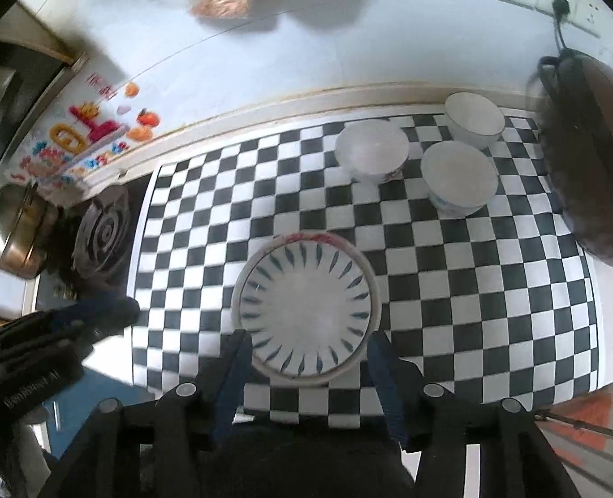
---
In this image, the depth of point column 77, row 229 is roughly 0.585 m.
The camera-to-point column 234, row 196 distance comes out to 0.441 m.
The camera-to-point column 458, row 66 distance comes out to 0.329 m.
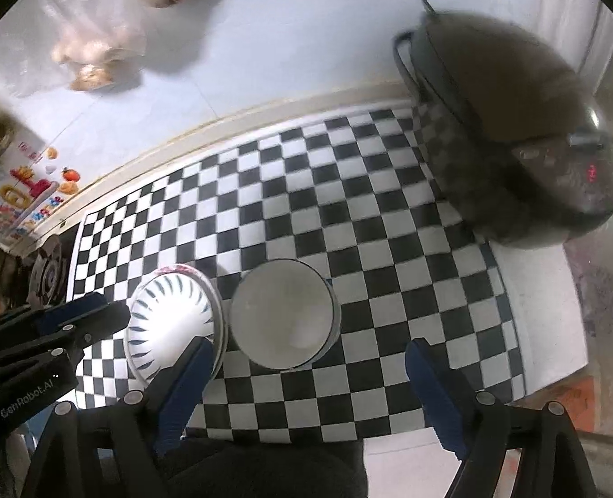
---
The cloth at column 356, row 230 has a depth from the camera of 0.326 m.
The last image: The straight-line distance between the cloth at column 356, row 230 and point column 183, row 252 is 0.246 m.
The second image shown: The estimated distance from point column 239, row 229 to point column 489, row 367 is 0.357 m.
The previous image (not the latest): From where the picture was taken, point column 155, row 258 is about 0.447 m away.
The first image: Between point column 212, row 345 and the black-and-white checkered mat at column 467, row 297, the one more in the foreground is the black-and-white checkered mat at column 467, row 297.
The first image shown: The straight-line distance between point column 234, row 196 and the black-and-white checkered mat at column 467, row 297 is 0.381 m.
